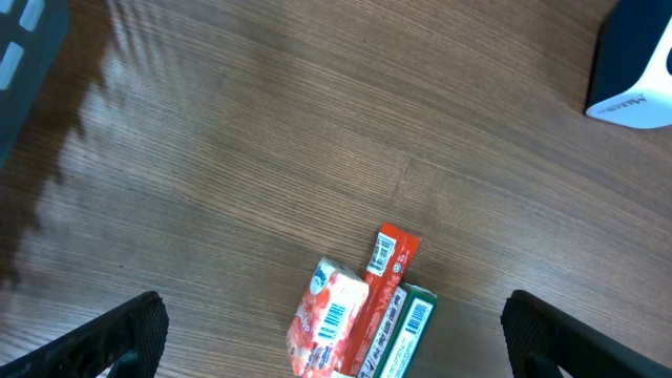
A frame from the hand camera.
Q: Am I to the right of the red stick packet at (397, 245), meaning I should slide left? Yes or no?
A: No.
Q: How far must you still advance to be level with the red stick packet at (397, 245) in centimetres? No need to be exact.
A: 16 cm.
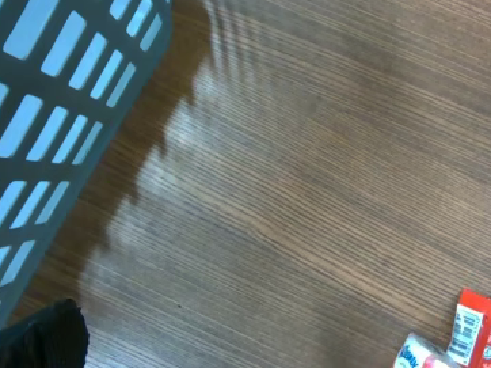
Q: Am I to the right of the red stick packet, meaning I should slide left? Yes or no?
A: No.
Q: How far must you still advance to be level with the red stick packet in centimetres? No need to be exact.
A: 13 cm.
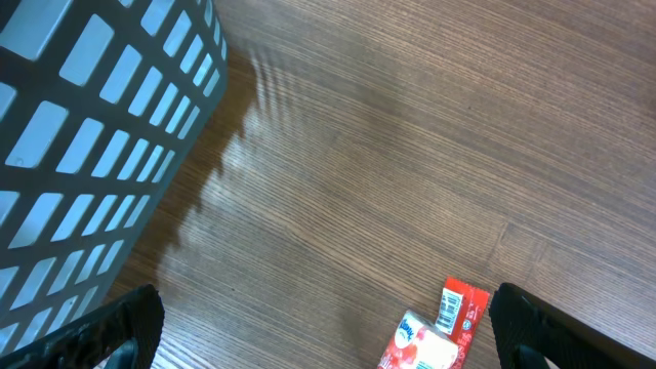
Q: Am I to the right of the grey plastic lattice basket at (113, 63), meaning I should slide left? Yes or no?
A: Yes.
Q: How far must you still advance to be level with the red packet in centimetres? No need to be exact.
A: 13 cm.
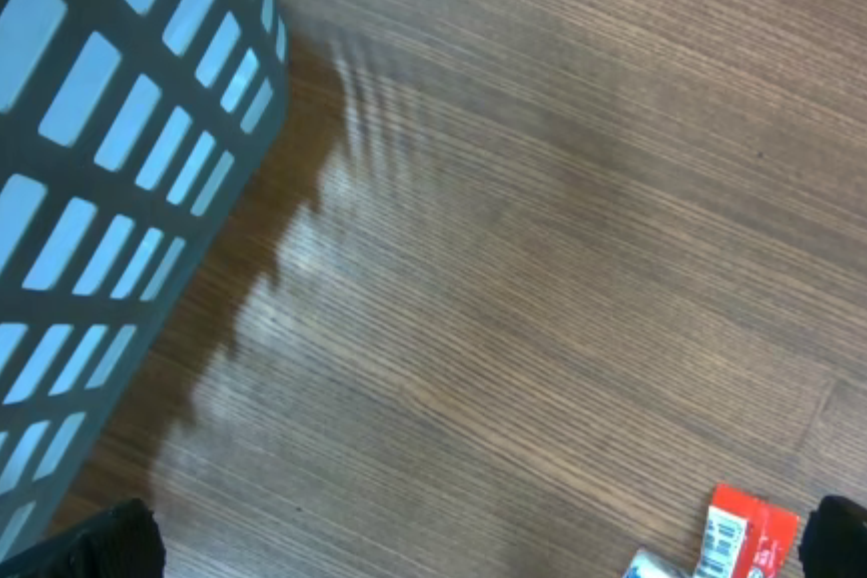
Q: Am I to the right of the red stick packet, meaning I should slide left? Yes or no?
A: No.
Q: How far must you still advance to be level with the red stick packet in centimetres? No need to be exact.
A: 13 cm.
